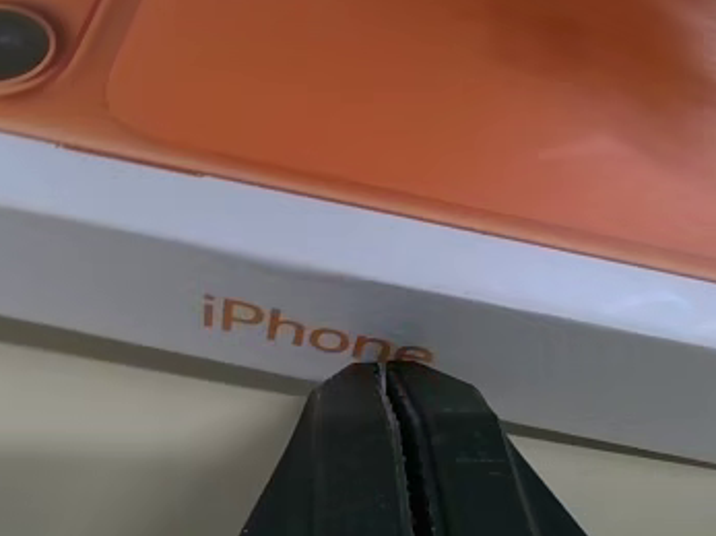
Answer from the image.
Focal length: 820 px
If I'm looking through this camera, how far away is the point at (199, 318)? About 94 millimetres.
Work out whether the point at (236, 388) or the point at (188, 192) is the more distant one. The point at (236, 388).
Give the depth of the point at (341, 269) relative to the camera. About 85 millimetres.
